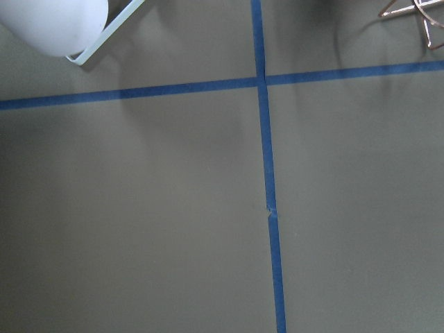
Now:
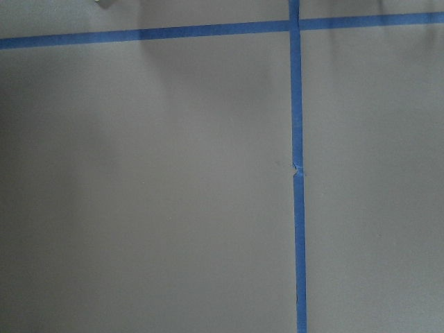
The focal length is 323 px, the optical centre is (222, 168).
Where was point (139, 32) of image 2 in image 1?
[120, 92]
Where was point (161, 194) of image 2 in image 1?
[145, 239]
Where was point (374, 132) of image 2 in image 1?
[340, 174]
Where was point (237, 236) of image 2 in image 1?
[218, 276]
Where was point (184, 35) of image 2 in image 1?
[161, 93]
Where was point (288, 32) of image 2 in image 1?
[256, 88]
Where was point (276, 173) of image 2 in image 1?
[252, 215]
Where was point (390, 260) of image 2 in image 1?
[363, 293]
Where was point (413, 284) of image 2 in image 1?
[385, 314]
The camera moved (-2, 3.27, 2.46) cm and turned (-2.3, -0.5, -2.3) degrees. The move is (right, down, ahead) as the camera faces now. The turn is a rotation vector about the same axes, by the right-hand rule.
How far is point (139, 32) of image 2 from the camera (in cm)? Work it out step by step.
In image 1: (120, 92)
Lens distortion: small
With the camera's turn undone = (120, 92) rotated by (2.3, 0.5, 2.3) degrees = (125, 74)
Shift in y = 74 - 32 = 42 px
Pixels from centre = 74 - 168 = -94 px
Depth = (focal length × move down - pixels from centre × move ahead) / shift = (323 × 3.27 - (-94) × 2.46) / 42 = (1056.21 - (-231.24)) / 42 = 1287.45 / 42 = 30.7 cm
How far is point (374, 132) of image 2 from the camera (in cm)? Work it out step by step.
In image 1: (340, 174)
Lens distortion: small
With the camera's turn undone = (340, 174) rotated by (2.3, 0.5, 2.3) degrees = (343, 166)
Shift in y = 166 - 132 = 34 px
Pixels from centre = 166 - 168 = -2 px
Depth = (focal length × move down - pixels from centre × move ahead) / shift = (323 × 3.27 - (-2) × 2.46) / 34 = (1056.21 - (-4.92)) / 34 = 1061.13 / 34 = 31.2 cm
